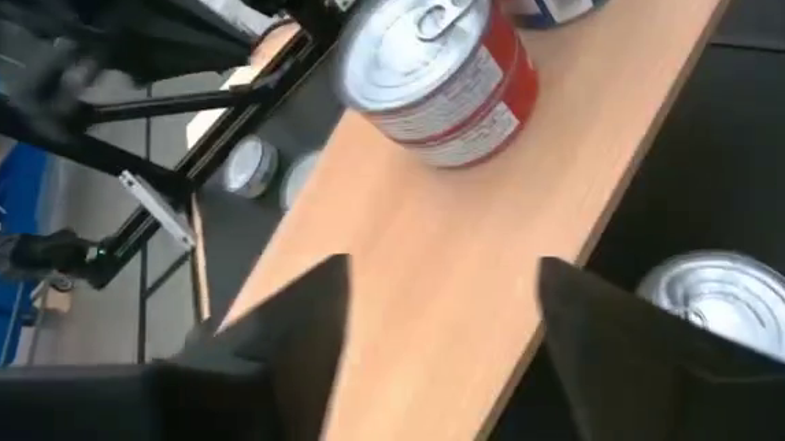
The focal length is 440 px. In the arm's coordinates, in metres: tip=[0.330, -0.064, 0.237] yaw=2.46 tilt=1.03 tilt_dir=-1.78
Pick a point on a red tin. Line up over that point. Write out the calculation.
Red tin: pixel (432, 58)
Spot straight below the gripper: (573, 334)
Error right in the image ~ -0.022 m
Error up in the image ~ 0.112 m
Image right, in the arm's axes = (cos(yaw), sin(yaw)) = (cos(2.46), sin(2.46)) = (-0.777, 0.630)
Image up, in the arm's axes = (-sin(yaw), cos(yaw)) = (-0.630, -0.777)
Move = error right * image right + error up * image up = -0.022 * (-0.777, 0.630) + 0.112 * (-0.630, -0.777) = (-0.053, -0.101) m
New position = tip + move = (0.330, -0.064) + (-0.053, -0.101) = (0.277, -0.165) m
Length of the move = sqrt((-0.053)**2 + (-0.101)**2) = 0.114 m
Lined up before the move (within 0.02 m)? 0.114 >= 0.02, so no
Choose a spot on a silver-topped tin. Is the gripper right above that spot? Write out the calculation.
Silver-topped tin: pixel (726, 310)
Spot straight below the gripper: (573, 334)
Error right in the image ~ 0.049 m
Error up in the image ~ 0.029 m
Image right, in the arm's axes = (cos(yaw), sin(yaw)) = (cos(2.46), sin(2.46)) = (-0.777, 0.630)
Image up, in the arm's axes = (-sin(yaw), cos(yaw)) = (-0.630, -0.777)
Move = error right * image right + error up * image up = 0.049 * (-0.777, 0.630) + 0.029 * (-0.630, -0.777) = (-0.056, 0.008) m
New position = tip + move = (0.330, -0.064) + (-0.056, 0.008) = (0.274, -0.056) m
Length of the move = sqrt((-0.056)**2 + 0.008**2) = 0.057 m
Lined up (within 0.02 m)? 0.057 >= 0.02, so no
